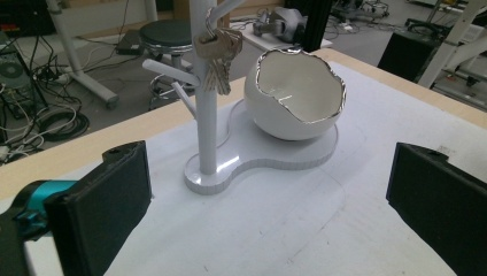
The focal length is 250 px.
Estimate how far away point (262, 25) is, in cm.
229.7
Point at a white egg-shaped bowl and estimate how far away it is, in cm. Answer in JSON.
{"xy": [294, 93], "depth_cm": 37.9}
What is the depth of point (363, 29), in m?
2.904
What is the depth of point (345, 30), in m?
2.807
